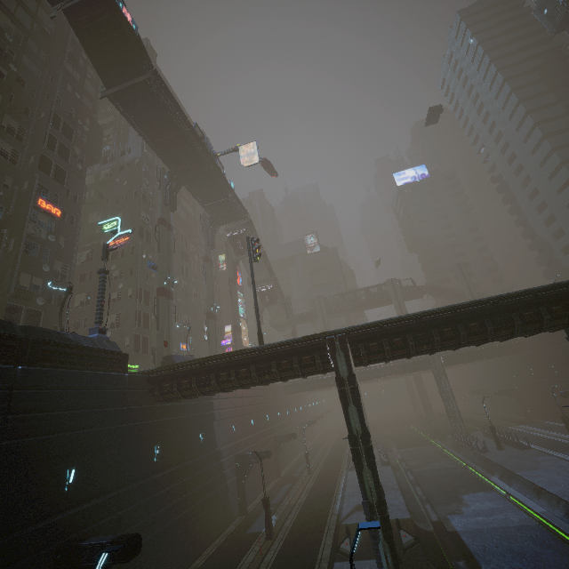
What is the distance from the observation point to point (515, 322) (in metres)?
14.8

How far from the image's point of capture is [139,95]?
27.6m

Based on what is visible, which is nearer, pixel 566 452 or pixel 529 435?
pixel 566 452

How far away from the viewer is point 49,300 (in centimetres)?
2556

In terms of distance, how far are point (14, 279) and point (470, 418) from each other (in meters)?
74.4

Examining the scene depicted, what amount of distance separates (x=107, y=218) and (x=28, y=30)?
841 inches

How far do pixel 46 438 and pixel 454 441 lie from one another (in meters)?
48.2

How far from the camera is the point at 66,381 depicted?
13594mm

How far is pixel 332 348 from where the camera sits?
56.2ft

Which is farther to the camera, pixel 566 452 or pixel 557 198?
pixel 557 198

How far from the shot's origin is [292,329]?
194 ft

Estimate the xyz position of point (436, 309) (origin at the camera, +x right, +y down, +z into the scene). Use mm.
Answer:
(8093, 1345, 15102)

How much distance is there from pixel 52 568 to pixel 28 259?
21175mm

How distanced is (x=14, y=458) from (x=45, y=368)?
11.5 ft

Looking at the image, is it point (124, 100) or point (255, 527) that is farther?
point (124, 100)

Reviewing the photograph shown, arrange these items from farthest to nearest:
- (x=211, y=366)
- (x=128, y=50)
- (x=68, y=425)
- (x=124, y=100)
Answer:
(x=124, y=100) → (x=128, y=50) → (x=211, y=366) → (x=68, y=425)

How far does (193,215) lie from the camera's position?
57719mm

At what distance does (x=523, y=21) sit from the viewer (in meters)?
57.7

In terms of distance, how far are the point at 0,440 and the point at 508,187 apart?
3230 inches

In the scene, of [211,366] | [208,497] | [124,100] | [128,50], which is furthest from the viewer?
[124,100]

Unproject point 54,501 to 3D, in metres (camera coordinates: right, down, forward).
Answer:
(-9.78, 9.25, 12.11)

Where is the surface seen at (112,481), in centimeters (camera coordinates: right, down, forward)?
(-902, 1032, 1491)

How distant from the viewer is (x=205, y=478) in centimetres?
2245
